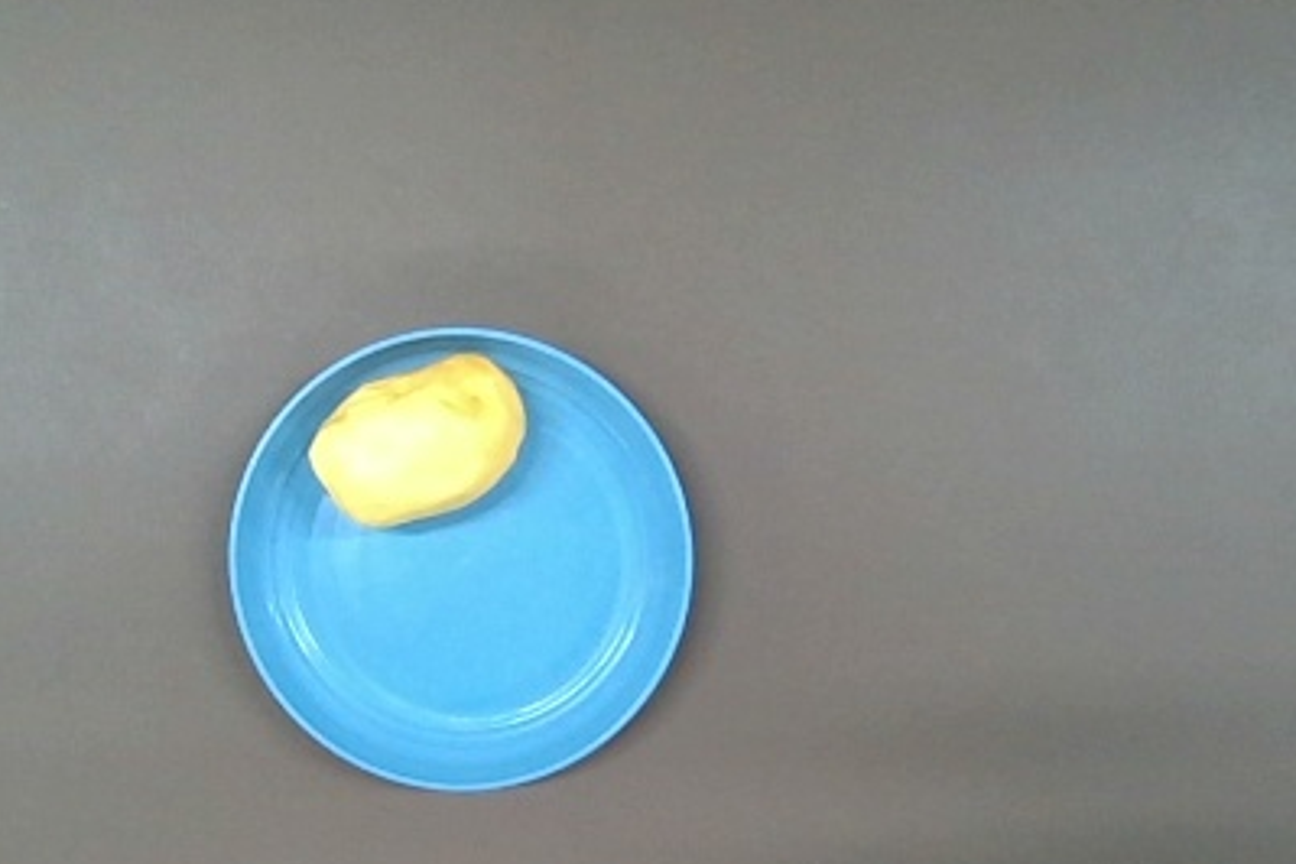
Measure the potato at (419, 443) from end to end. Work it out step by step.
True size: about 8.9 cm
Edge pixels: (317, 476), (525, 410)
Size in the image = sqrt((525 - 317)^2 + (476 - 410)^2) = 218 px
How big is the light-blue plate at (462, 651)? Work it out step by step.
True size: about 20.1 cm
Edge pixels: (462, 329), (462, 790)
Size in the image = 790 - 329 = 461 px
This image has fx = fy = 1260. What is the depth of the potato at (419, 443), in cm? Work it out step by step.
Distance = focal length * true size / size in the image = 1260 * 8.9 / 218 = 51.4 cm
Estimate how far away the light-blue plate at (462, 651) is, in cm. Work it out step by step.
Distance = focal length * true size / size in the image = 1260 * 20.1 / 461 = 54.9 cm
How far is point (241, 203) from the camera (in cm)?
54.9
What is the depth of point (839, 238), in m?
0.543
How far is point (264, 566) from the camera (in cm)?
55.1
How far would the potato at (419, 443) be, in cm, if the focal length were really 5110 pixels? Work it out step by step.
Distance = focal length * true size / size in the image = 5110 * 8.9 / 218 = 208.6 cm
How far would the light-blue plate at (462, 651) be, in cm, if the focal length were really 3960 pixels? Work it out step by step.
Distance = focal length * true size / size in the image = 3960 * 20.1 / 461 = 172.7 cm
